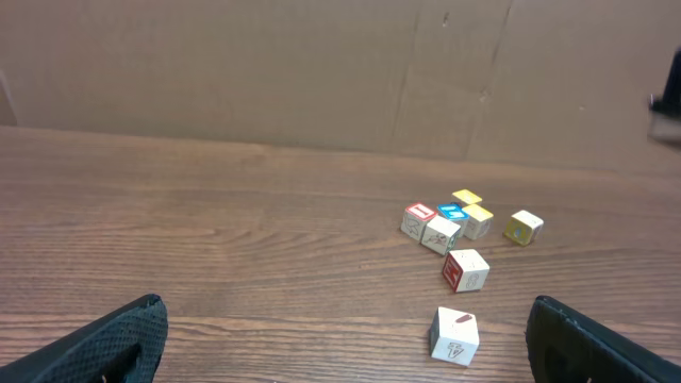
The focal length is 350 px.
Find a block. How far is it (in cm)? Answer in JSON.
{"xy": [452, 334], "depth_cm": 26.5}
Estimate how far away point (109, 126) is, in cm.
58.2
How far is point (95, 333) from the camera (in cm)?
6.5
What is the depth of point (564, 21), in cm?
54.7
